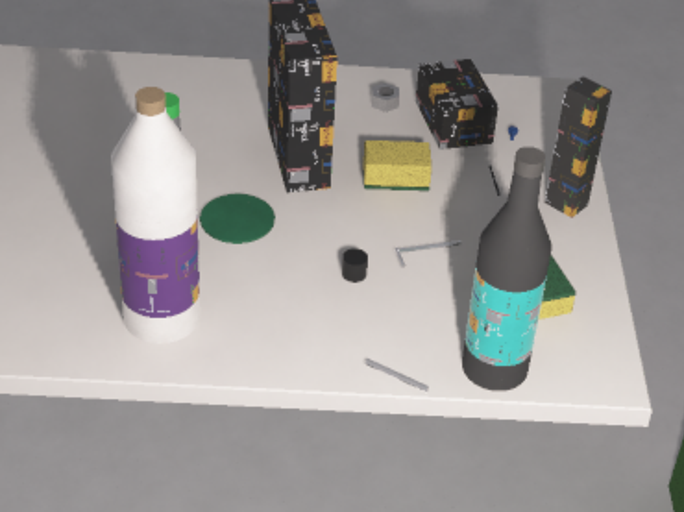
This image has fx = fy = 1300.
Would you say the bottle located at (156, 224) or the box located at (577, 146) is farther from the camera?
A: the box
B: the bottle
A
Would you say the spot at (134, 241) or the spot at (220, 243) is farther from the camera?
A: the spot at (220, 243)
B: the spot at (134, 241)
A
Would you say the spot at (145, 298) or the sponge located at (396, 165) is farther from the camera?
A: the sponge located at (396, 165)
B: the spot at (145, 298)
A
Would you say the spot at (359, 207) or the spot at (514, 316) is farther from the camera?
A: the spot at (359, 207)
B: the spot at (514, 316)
A
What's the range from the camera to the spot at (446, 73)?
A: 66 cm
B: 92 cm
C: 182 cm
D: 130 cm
C
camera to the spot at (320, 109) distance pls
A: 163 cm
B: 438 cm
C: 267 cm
A
